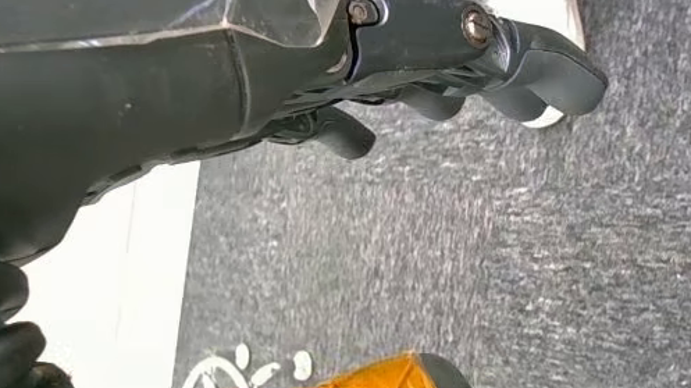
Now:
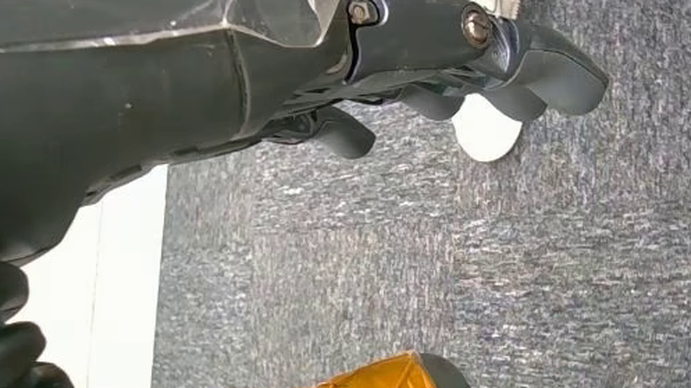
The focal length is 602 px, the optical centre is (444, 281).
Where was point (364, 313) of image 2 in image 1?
[396, 273]
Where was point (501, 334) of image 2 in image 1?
[535, 307]
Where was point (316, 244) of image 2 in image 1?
[352, 198]
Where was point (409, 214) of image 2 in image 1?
[450, 176]
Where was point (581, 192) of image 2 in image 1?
[634, 168]
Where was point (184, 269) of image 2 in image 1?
[217, 211]
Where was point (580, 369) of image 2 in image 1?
[615, 350]
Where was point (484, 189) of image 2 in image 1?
[531, 156]
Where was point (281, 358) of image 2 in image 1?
[309, 309]
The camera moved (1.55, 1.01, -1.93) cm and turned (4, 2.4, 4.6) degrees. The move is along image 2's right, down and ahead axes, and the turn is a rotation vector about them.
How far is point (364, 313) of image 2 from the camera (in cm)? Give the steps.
Same point in image 1: (396, 273)
Lens distortion: small
Corrected for the turn = (396, 273) rotated by (-4, -2.4, -4.6) degrees = (372, 320)
Disparity in x = 372 - 364 = 8 px, too small to triangulate
Depth ≈ 96.4 cm
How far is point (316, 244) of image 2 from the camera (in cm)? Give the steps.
Same point in image 1: (352, 198)
Lens distortion: small
Corrected for the turn = (352, 198) rotated by (-4, -2.4, -4.6) degrees = (322, 249)
Disparity in x = 322 - 316 = 6 px, too small to triangulate
Depth ≈ 105.2 cm
